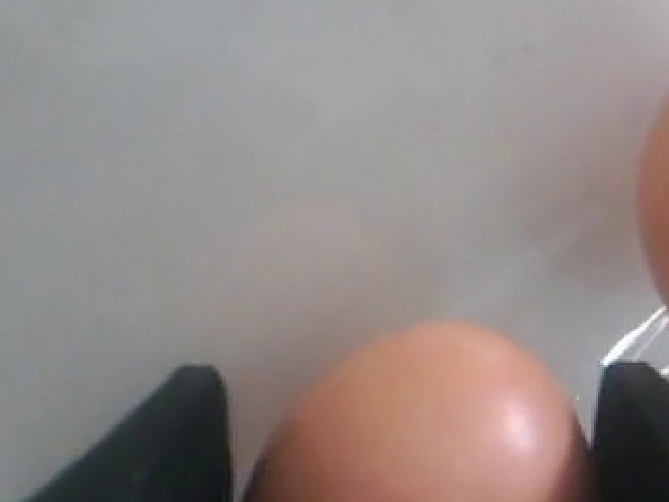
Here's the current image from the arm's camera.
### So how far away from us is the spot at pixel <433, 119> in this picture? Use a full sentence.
From the look of it, the spot at pixel <433, 119> is 5.0 inches from the camera.

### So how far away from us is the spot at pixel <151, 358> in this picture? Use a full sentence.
From the look of it, the spot at pixel <151, 358> is 4.9 inches from the camera.

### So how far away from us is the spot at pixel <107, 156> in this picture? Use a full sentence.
From the look of it, the spot at pixel <107, 156> is 4.5 inches from the camera.

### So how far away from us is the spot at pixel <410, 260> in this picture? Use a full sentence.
From the look of it, the spot at pixel <410, 260> is 5.3 inches from the camera.

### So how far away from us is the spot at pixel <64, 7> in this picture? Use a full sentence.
From the look of it, the spot at pixel <64, 7> is 4.2 inches from the camera.

